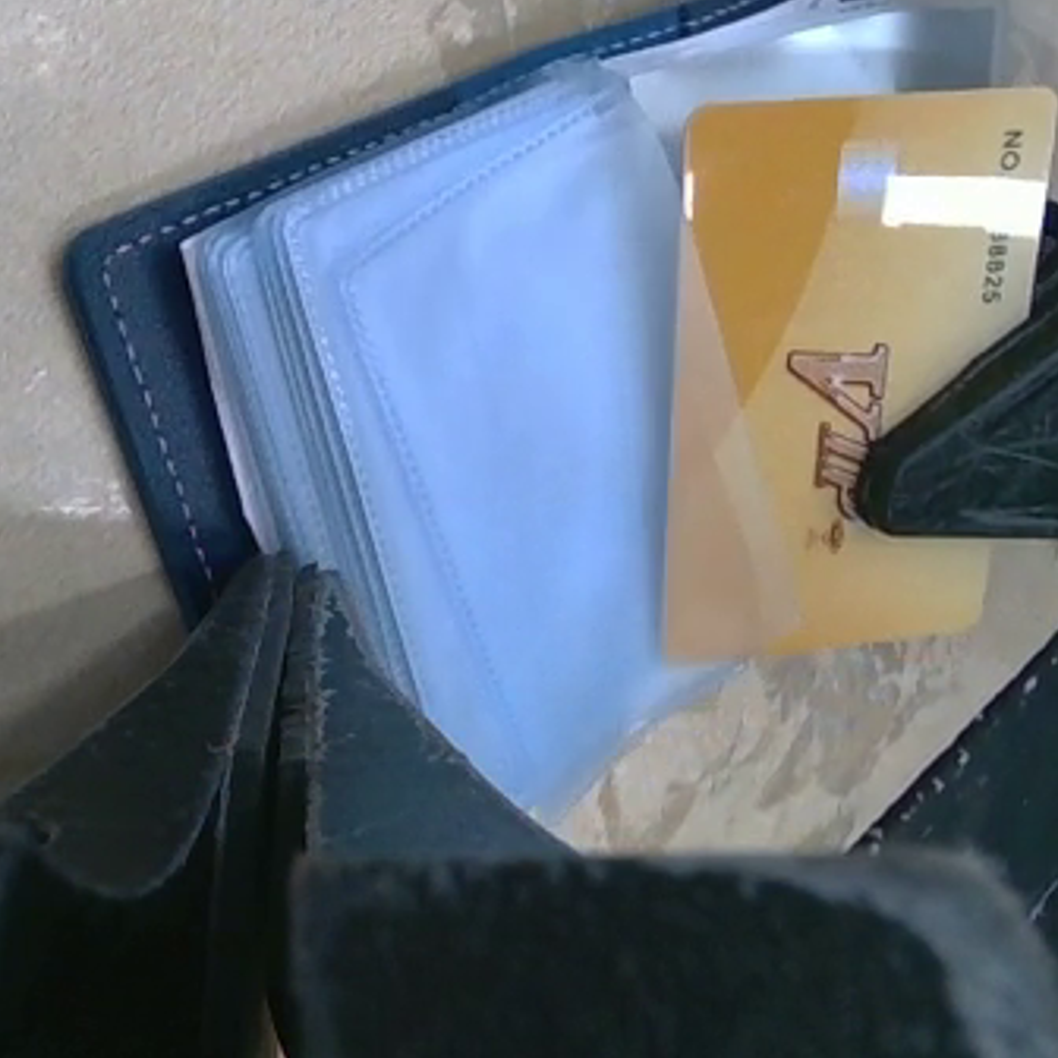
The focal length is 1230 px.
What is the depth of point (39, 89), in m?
0.130
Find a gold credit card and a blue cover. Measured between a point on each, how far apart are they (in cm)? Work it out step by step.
Gold credit card: at (861, 234), depth ~ 16.9 cm
Blue cover: at (127, 275), depth ~ 13.5 cm
Gap across the image ~ 9.5 cm
Depth gap = 16.9 - 13.5 = 3.4 cm
Distance = sqrt(gap across the image**2 + depth gap**2) = sqrt(9.5**2 + 3.4**2) = 10.1 cm
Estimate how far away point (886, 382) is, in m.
0.176
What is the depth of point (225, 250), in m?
0.135
